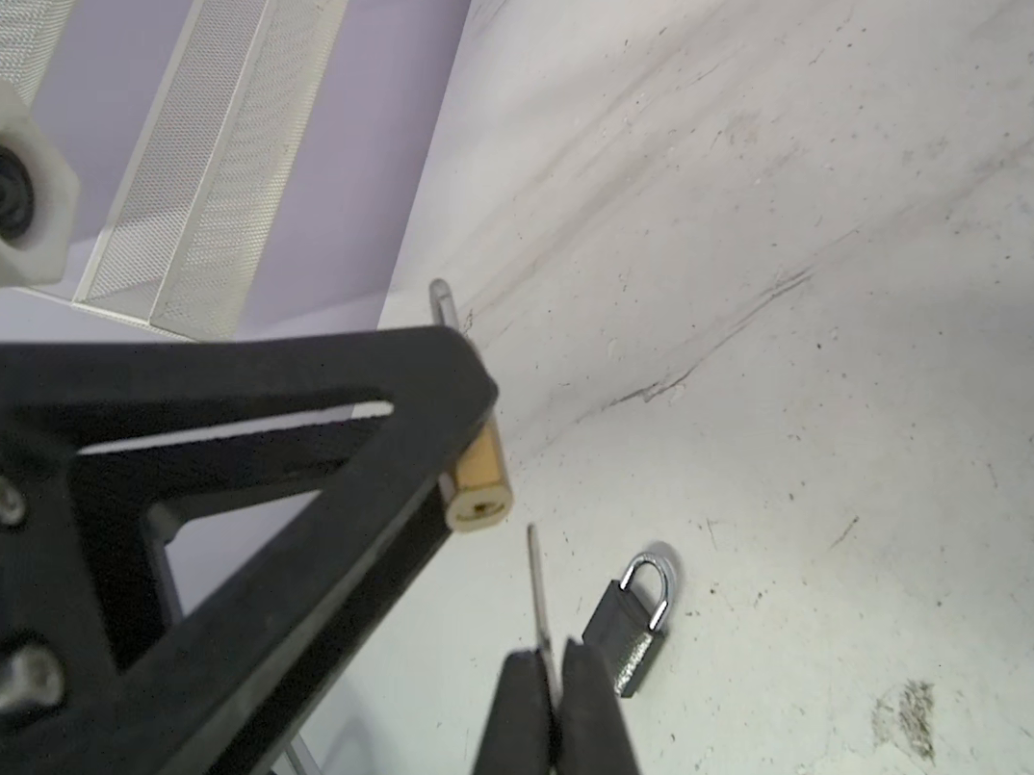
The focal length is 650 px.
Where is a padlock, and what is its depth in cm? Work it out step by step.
Location: (627, 628)
Endpoints: (599, 603), (662, 638)
Span in the image = √((662 - 599)² + (638 - 603)²) = 72 px
True span ≈ 2.9 cm
Distance from the camera = focal length · true span / span in the image = 650 · 2.9 / 72 = 26.2 cm
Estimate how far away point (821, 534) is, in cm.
22.5
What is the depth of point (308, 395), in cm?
9.6
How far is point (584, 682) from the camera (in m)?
0.08
